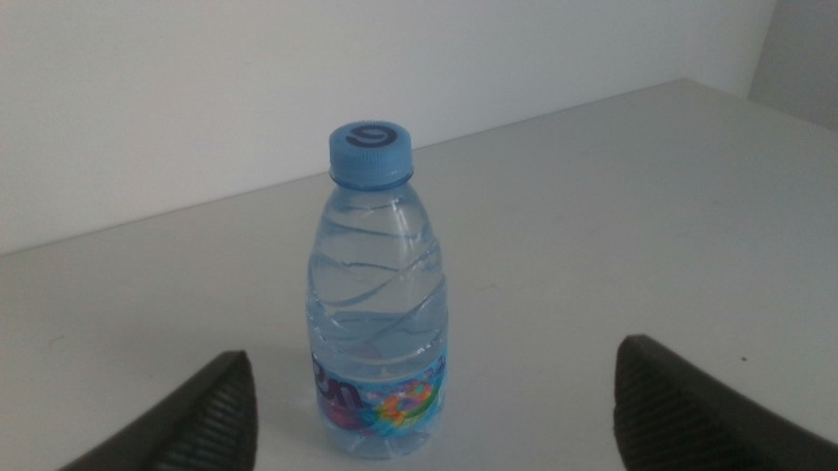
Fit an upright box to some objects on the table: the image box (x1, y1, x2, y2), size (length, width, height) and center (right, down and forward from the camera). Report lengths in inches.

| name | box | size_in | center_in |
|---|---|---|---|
| clear plastic water bottle | [306, 122, 448, 458] | [2.3, 1.3, 6.1] | [-0.7, 1.3, 10.3] |

